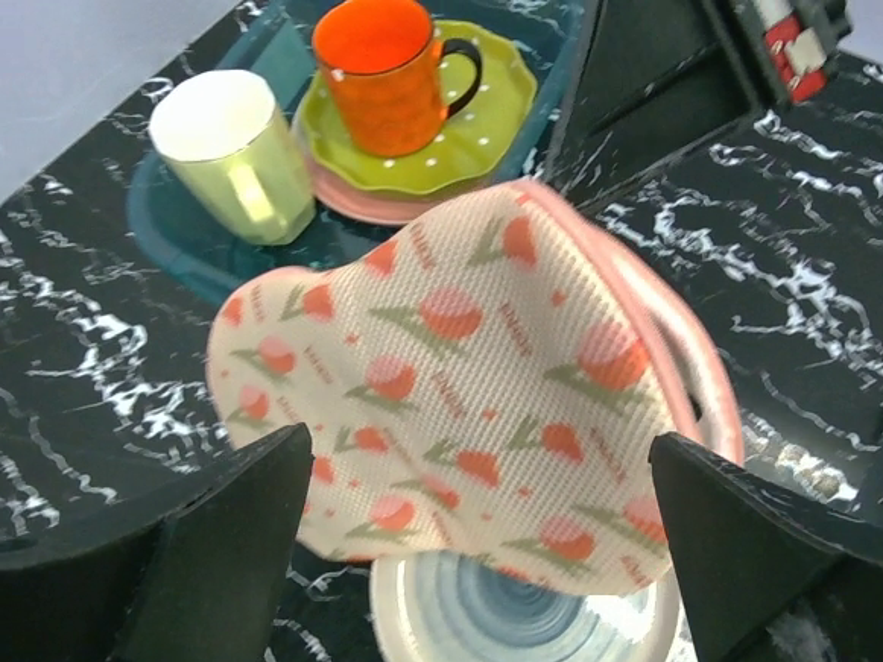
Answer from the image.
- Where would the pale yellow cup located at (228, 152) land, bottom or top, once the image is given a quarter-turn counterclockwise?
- Bottom
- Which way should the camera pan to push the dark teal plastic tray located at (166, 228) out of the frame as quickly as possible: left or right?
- Right
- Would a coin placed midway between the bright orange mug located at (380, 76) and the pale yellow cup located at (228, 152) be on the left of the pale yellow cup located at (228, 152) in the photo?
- No
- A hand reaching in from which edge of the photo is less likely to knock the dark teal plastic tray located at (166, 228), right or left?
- Right
